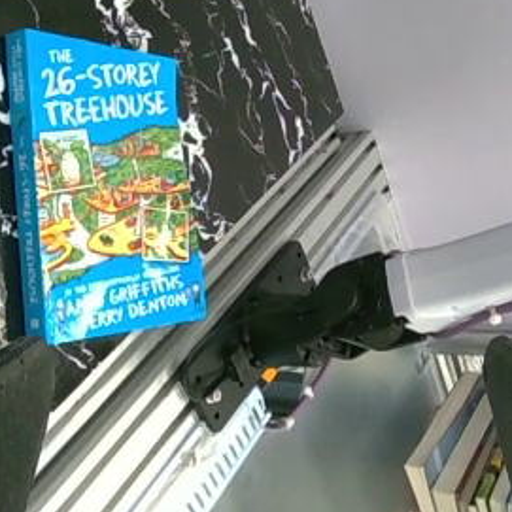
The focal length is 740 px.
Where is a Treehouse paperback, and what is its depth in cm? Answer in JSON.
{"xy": [112, 263], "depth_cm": 50.1}
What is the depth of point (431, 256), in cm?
55.1
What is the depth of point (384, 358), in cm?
87.1
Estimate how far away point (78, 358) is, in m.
0.504
